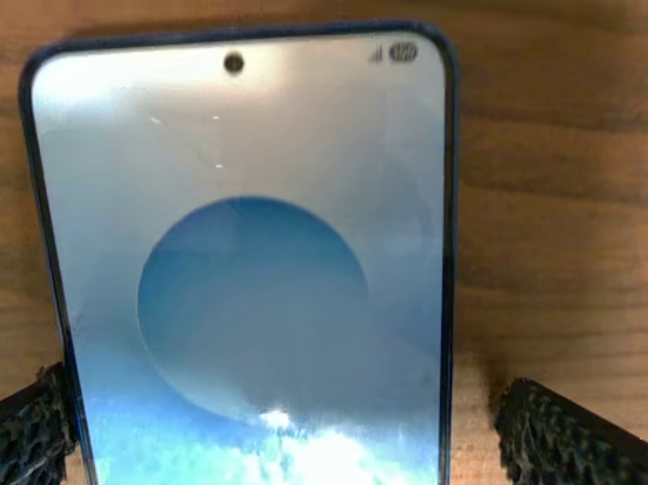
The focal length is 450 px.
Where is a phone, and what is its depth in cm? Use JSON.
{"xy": [241, 149], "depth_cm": 8.0}
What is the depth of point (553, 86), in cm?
8.5
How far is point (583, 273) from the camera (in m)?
0.093
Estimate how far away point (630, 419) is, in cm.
10.1
